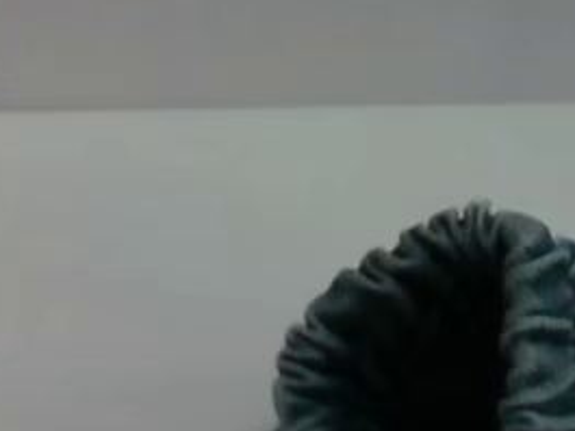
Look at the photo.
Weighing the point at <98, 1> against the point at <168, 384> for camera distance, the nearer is the point at <168, 384>.
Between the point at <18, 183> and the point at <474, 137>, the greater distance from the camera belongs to the point at <474, 137>.
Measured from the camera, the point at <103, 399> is three hundred seventeen millimetres away.
